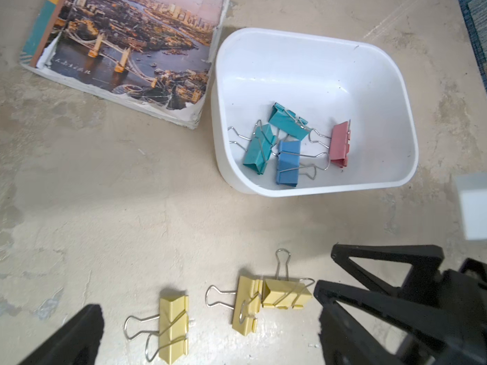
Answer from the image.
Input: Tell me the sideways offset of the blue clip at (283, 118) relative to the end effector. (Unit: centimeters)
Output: Right by 8.6 centimeters.
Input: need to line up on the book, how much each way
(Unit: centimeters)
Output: Left by 9.3 centimeters, up by 10.4 centimeters.
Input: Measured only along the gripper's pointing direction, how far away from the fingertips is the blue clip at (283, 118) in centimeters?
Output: 22.5 centimeters.
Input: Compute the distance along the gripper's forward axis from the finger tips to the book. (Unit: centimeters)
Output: 22.1 centimeters.
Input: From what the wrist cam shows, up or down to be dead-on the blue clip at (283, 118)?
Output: Up.
